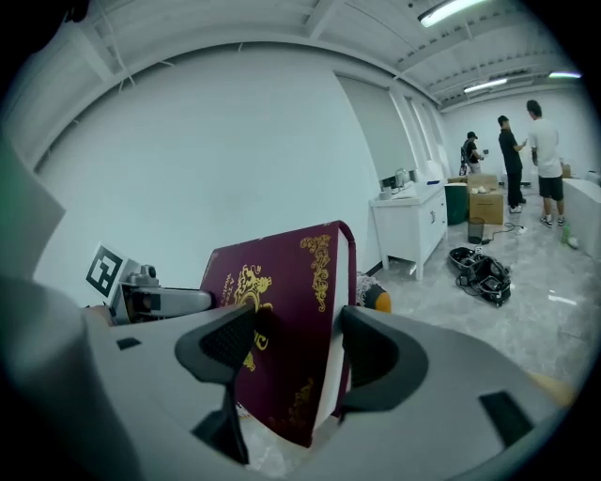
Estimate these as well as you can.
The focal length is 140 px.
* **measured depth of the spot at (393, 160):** 169.9 cm.
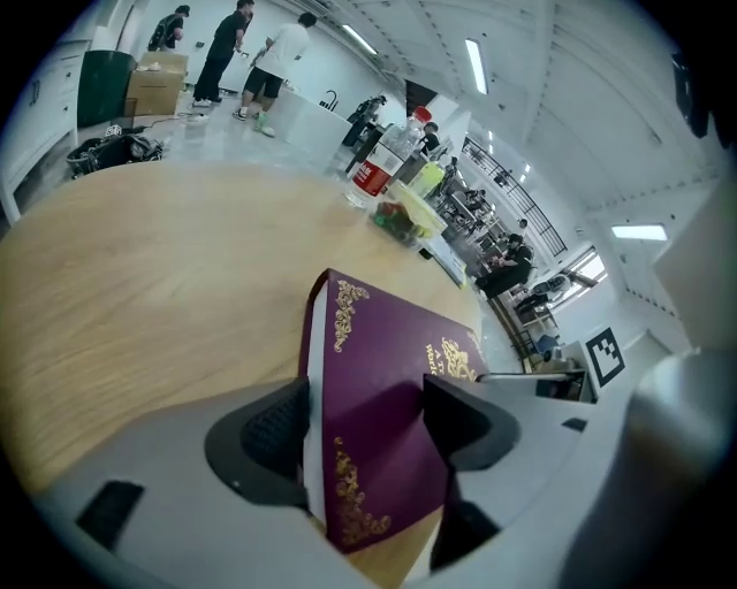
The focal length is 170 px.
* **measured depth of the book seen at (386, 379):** 10.1 cm.
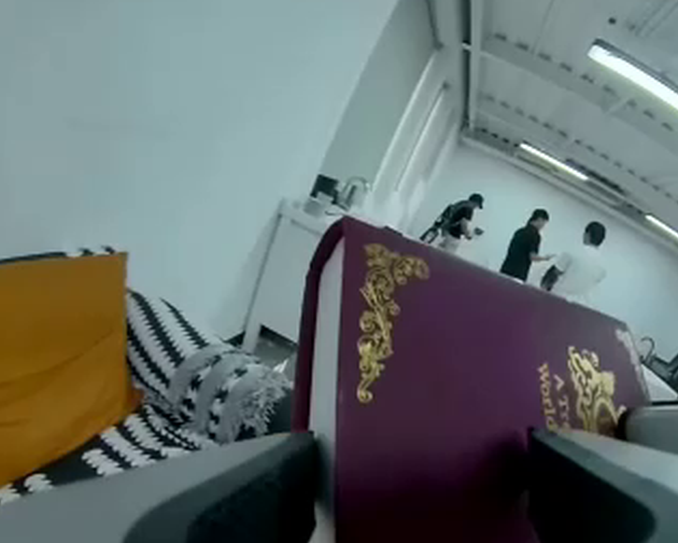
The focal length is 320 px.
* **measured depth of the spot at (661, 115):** 185.2 cm.
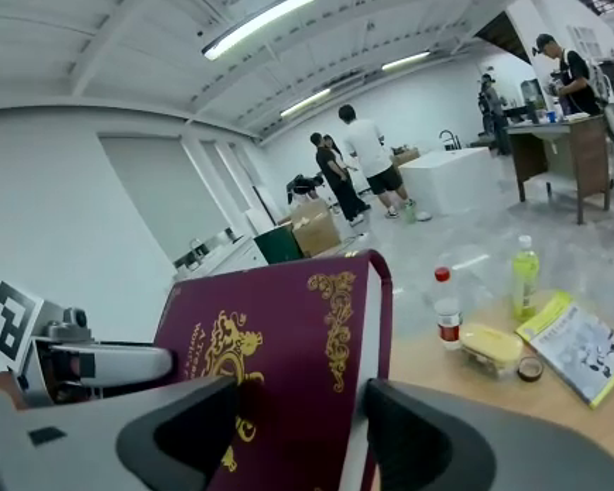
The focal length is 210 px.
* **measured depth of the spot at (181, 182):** 252.3 cm.
